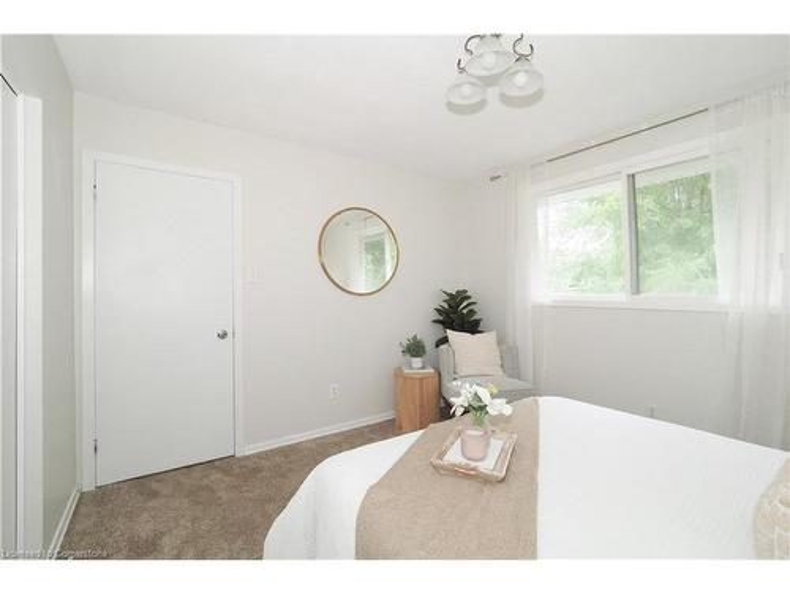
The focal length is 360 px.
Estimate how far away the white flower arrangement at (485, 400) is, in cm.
130.5
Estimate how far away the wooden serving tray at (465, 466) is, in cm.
120.2
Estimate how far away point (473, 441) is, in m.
1.250
